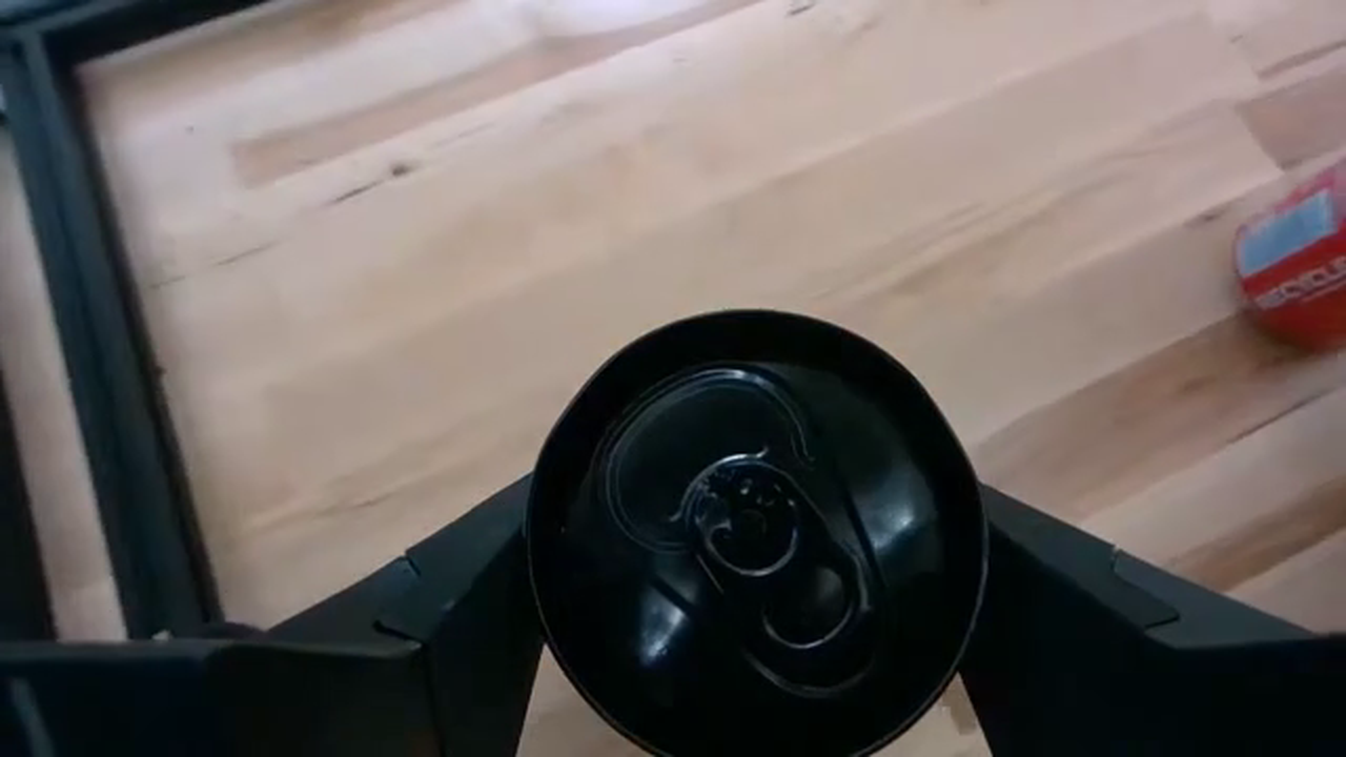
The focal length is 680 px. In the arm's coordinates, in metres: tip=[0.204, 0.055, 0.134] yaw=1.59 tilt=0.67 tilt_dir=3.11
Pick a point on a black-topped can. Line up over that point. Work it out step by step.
Black-topped can: at (753, 533)
Going straight down, the gripper lands at: (740, 502)
Offset right in the picture ~ -0.002 m
Offset up in the picture ~ -0.008 m
Picture right, in the arm's axes = (cos(yaw), sin(yaw)) = (cos(1.59), sin(1.59)) = (-0.019, 1.000)
Picture up, in the arm's axes = (-sin(yaw), cos(yaw)) = (-1.000, -0.019)
Move = offset right * picture right + offset up * picture up = -0.002 * (-0.019, 1.000) + (-0.008) * (-1.000, -0.019) = (0.008, -0.002) m
Target = tip + move = (0.204, 0.055) + (0.008, -0.002) = (0.212, 0.053) m
Length of the move = sqrt(0.008**2 + (-0.002)**2) = 0.008 m
Lined up before the move (within 0.02 m)? 0.008 < 0.02, so yes
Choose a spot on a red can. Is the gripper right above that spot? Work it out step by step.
Red can: at (1292, 257)
Going straight down, the gripper lands at: (740, 502)
Offset right in the picture ~ 0.224 m
Offset up in the picture ~ 0.108 m
Picture right, in the arm's axes = (cos(yaw), sin(yaw)) = (cos(1.59), sin(1.59)) = (-0.019, 1.000)
Picture up, in the arm's axes = (-sin(yaw), cos(yaw)) = (-1.000, -0.019)
Move = offset right * picture right + offset up * picture up = 0.224 * (-0.019, 1.000) + 0.108 * (-1.000, -0.019) = (-0.112, 0.222) m
Target = tip + move = (0.204, 0.055) + (-0.112, 0.222) = (0.092, 0.277) m
Length of the move = sqrt((-0.112)**2 + 0.222**2) = 0.249 m
Lined up (within 0.02 m)? 0.249 >= 0.02, so no
